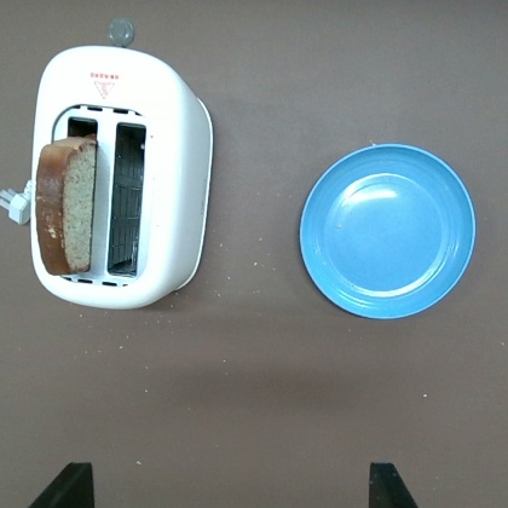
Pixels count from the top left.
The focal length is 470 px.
Edge to edge, how wide is the blue plate near (388, 226)?
=> Looks like 198 mm.
How far into the scene is the bread near (67, 160), counting from the camera?
=> About 334 mm.
What is the distance between the blue plate near (388, 226) and the bread near (67, 160), measured point to point?
=> I get 360 mm.
